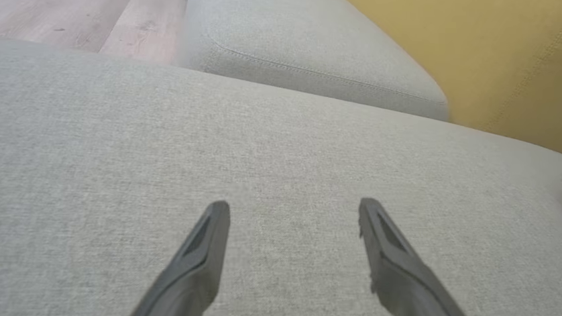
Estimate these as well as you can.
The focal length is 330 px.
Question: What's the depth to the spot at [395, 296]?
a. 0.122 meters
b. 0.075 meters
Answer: b

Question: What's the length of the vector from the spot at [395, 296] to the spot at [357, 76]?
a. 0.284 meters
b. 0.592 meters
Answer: b

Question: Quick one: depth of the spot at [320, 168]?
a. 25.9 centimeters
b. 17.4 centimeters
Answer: a

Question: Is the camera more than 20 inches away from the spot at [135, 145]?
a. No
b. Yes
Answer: a

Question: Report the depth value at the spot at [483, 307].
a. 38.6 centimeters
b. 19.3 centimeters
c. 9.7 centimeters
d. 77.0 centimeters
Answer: b

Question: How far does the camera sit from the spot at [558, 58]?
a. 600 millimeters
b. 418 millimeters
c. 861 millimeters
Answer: a

